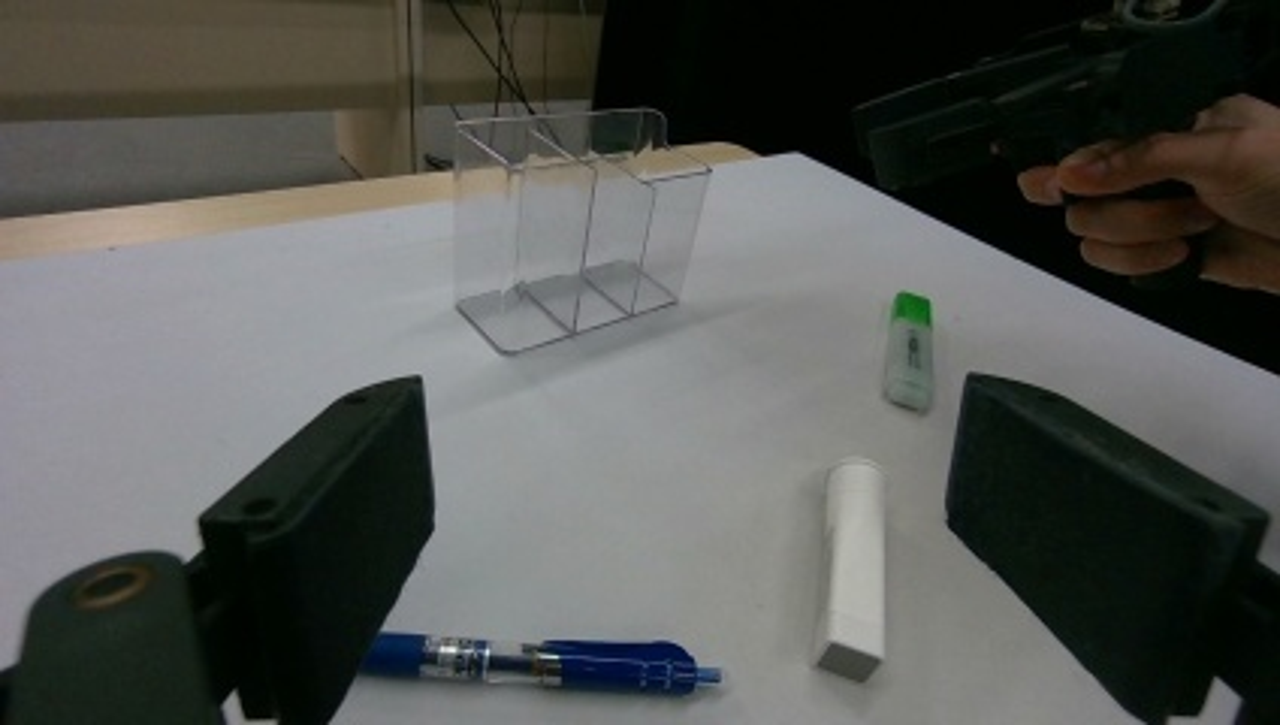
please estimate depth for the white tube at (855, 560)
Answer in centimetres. Approximately 24.0 cm
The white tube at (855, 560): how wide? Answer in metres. Approximately 0.020 m
